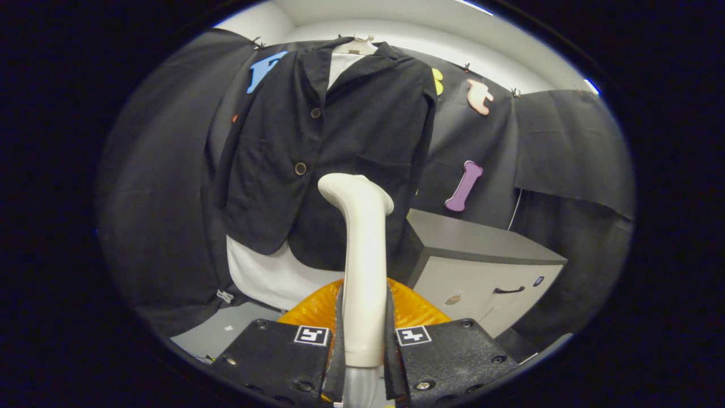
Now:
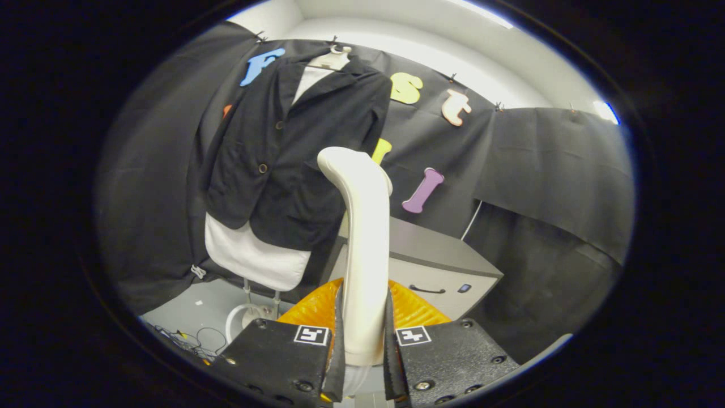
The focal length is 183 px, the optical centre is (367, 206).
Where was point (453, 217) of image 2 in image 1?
[497, 209]
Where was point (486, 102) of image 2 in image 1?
[503, 90]
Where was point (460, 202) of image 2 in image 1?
[501, 192]
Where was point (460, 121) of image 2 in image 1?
[486, 110]
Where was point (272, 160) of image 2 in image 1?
[312, 156]
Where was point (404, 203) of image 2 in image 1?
[447, 201]
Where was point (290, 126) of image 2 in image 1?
[330, 113]
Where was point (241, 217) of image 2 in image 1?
[275, 238]
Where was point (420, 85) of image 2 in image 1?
[440, 76]
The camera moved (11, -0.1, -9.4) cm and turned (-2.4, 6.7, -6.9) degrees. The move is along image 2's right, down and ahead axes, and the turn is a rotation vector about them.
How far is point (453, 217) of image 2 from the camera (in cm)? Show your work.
Same point in image 1: (497, 209)
Lens distortion: too large to triangulate
Depth by eye ≈ 103.9 cm
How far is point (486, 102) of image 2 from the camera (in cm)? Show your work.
Same point in image 1: (503, 90)
Lens distortion: too large to triangulate
Depth by eye ≈ 81.8 cm
